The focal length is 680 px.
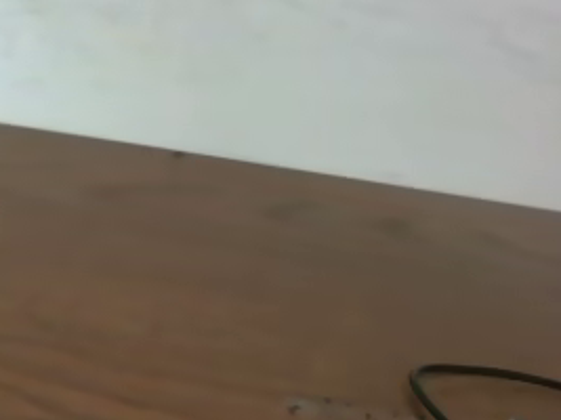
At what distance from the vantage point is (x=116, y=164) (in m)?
0.561

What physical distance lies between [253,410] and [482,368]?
0.143m

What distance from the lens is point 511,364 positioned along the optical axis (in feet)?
1.385

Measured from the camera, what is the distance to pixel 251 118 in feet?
1.948

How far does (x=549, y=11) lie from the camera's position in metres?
0.570

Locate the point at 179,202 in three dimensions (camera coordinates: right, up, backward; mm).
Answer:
(-78, 6, -520)

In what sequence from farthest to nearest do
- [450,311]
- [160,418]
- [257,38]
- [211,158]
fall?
1. [211,158]
2. [257,38]
3. [450,311]
4. [160,418]

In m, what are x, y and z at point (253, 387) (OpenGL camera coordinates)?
(-0.015, -0.093, -0.356)

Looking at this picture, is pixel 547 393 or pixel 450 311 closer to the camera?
pixel 547 393

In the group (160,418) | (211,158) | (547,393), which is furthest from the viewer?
(211,158)

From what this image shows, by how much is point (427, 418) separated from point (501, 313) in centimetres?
13.1

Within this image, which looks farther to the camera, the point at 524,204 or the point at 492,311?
the point at 524,204

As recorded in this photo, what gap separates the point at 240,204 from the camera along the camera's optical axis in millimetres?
535

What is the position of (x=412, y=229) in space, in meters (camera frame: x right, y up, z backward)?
(0.097, -0.016, -0.552)

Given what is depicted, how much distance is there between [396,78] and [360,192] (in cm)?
9.4

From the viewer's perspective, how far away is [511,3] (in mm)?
566

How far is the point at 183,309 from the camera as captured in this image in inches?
15.78

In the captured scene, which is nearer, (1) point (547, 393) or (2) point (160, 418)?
(2) point (160, 418)

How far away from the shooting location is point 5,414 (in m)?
0.298

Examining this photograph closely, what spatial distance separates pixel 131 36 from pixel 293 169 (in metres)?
0.178

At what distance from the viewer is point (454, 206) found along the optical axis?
0.606 m

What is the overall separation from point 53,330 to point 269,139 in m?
0.296

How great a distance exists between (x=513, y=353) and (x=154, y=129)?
0.336 meters
